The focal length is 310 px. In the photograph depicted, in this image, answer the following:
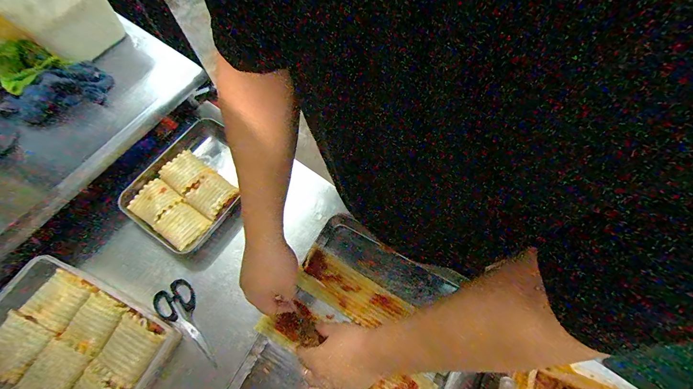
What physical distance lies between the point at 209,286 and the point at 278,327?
0.162 meters

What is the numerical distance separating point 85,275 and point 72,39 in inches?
17.91

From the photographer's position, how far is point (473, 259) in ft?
1.422

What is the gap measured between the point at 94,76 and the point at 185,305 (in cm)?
45.8

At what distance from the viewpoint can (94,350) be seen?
1.555ft

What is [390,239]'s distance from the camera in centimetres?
50.6

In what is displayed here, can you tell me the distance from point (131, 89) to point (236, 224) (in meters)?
0.343

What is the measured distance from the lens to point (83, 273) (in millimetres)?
521

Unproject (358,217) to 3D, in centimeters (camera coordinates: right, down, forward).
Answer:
(2.0, 3.9, 52.0)

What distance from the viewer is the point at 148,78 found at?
0.646 metres

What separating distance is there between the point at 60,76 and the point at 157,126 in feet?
0.536

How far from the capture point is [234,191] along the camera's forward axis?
62.2cm

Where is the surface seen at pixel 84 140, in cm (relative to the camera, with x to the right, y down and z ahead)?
(-49.6, -10.3, 59.1)

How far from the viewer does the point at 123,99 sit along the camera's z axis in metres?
0.617

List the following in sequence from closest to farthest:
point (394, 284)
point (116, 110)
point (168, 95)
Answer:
point (394, 284)
point (116, 110)
point (168, 95)

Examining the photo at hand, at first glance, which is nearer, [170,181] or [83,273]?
[83,273]

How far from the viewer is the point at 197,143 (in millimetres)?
670

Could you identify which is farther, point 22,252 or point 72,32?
point 72,32

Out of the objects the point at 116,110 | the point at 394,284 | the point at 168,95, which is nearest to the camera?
the point at 394,284

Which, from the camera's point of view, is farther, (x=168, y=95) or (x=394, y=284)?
(x=168, y=95)

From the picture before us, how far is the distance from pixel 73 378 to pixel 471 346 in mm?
570

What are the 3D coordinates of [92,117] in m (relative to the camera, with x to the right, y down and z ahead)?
(-0.481, -0.147, 0.590)

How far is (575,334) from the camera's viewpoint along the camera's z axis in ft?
1.052
